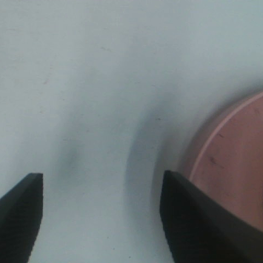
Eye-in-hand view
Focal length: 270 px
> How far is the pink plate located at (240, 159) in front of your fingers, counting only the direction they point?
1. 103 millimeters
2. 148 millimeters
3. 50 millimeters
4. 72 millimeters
1
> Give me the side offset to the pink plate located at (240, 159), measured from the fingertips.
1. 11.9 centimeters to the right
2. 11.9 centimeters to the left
1
